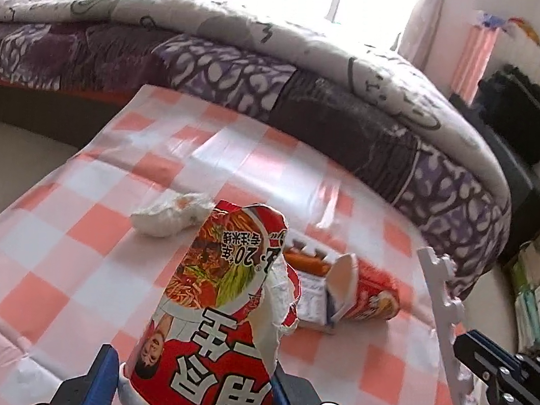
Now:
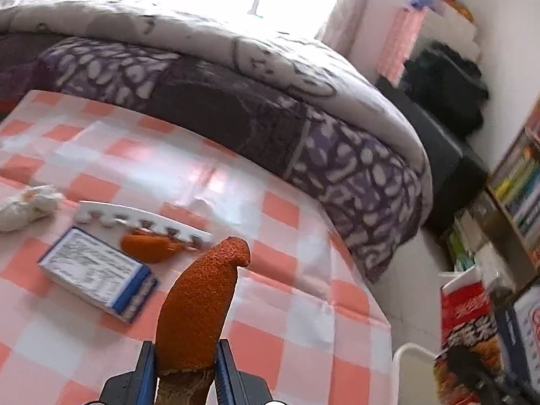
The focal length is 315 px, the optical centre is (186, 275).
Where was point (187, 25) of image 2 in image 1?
[304, 38]
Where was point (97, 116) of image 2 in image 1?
[222, 121]
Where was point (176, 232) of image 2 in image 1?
[324, 254]
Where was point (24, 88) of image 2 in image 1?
[137, 81]
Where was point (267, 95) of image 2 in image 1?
[383, 122]
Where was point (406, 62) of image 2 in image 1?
[480, 83]
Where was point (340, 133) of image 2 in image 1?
[443, 166]
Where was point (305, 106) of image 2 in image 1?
[414, 136]
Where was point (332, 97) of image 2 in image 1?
[436, 129]
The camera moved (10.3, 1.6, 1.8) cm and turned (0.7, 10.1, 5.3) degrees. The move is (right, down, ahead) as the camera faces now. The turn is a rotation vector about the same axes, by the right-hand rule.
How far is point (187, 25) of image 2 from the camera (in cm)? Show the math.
Same point in image 1: (304, 38)
Lens distortion: too large to triangulate
Estimated depth ≈ 48.0 cm
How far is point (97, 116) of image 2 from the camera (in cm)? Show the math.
Same point in image 1: (222, 121)
Lens distortion: too large to triangulate
Estimated depth ≈ 46.9 cm
